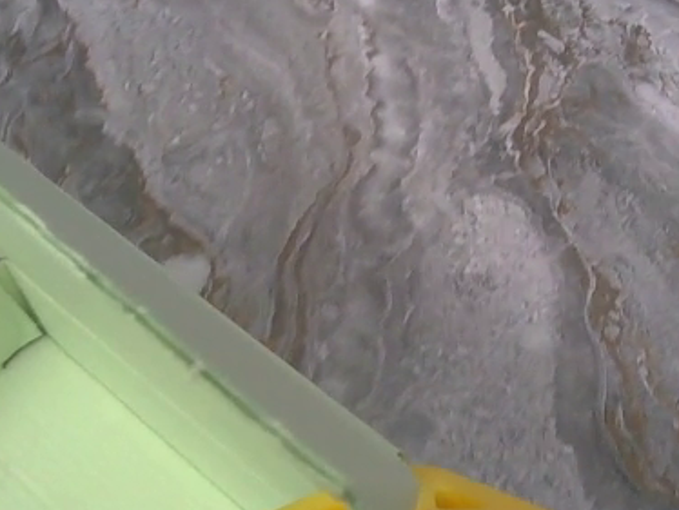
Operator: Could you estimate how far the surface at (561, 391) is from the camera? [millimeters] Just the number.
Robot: 239
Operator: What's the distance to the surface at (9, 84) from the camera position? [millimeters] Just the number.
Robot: 308
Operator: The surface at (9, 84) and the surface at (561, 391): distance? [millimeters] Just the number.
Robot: 257
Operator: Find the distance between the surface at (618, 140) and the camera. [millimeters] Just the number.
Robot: 299
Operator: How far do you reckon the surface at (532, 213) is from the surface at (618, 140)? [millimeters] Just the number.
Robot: 59
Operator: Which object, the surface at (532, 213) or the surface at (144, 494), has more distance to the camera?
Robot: surface at (532, 213)
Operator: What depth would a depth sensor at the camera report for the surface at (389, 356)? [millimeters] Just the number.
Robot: 245
